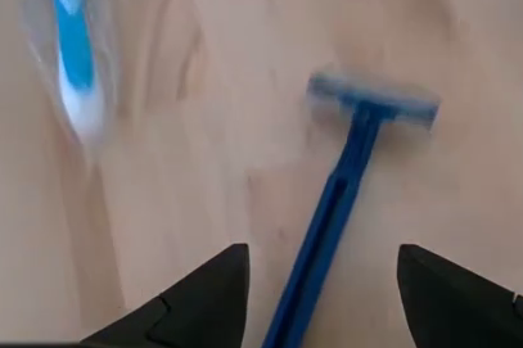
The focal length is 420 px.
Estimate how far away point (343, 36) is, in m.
0.153
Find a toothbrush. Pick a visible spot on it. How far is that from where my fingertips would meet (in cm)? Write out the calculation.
Where the fingertips would meet: at (327, 266), depth ~ 11.0 cm
Toothbrush: at (81, 93), depth ~ 14.2 cm
Ahead = object depth - fingertip depth = 14.2 - 11.0 = 3.2 cm
Right of the fingertips ~ -8.1 cm
Down from the fingertips ~ -5.4 cm
Total distance = sqrt(ahead**2 + right**2 + down**2) = sqrt(3.2**2 + (-8.1)**2 + (-5.4)**2) = 10.2 cm
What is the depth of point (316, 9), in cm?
15.6
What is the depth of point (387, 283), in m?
0.128
